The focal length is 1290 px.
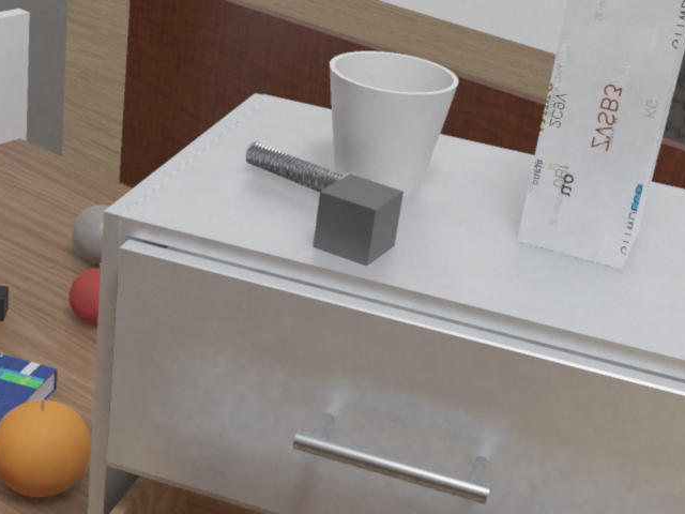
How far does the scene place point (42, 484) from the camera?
104.1 centimetres

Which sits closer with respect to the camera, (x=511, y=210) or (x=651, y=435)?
(x=651, y=435)

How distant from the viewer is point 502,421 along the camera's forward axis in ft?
2.39

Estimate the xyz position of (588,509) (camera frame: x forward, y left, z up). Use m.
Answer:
(0.735, -0.140, -0.144)

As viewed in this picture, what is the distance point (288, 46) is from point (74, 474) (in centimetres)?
83.9

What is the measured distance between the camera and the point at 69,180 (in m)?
1.66

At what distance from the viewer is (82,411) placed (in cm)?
119.5

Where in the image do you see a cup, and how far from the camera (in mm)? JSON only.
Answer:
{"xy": [387, 119], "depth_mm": 809}

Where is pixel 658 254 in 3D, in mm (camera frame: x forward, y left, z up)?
(818, -200, 2)

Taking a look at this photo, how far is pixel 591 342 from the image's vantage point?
2.321 ft

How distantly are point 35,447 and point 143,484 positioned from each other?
0.19 m

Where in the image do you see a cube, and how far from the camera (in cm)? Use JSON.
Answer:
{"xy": [358, 218], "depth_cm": 73.9}

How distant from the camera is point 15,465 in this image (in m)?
1.03

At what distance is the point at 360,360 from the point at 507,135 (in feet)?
2.91

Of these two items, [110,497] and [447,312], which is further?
[110,497]

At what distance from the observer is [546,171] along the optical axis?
782 millimetres

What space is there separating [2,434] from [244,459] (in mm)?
332

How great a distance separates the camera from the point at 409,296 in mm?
729
